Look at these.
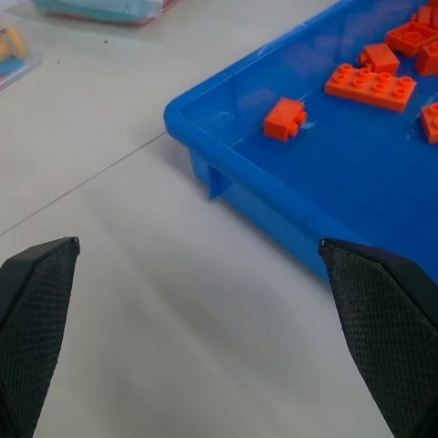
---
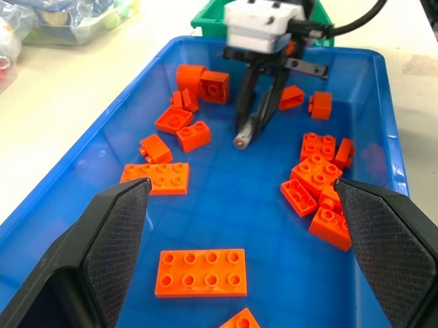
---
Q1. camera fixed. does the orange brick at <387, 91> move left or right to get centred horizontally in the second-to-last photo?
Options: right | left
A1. left

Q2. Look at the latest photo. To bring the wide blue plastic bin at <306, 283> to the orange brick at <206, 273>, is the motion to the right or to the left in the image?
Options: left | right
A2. left

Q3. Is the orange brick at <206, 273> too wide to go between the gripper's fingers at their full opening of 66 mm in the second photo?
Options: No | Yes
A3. No

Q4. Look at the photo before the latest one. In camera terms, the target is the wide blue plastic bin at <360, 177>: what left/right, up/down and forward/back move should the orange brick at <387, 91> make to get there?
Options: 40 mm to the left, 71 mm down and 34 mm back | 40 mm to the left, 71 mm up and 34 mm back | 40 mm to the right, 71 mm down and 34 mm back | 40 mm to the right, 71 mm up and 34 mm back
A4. 40 mm to the left, 71 mm down and 34 mm back

